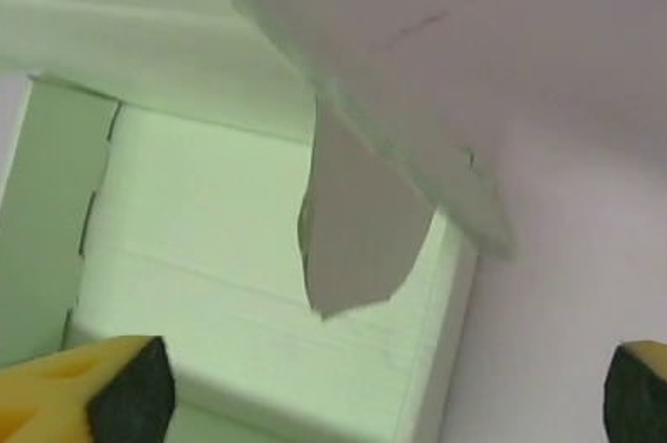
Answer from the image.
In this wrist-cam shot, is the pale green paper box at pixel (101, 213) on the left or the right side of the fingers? Left.
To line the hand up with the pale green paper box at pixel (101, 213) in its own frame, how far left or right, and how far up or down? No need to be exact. It's 4in to the left and 3in down in the gripper's frame.
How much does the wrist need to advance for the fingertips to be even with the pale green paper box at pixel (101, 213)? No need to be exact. 6in more.
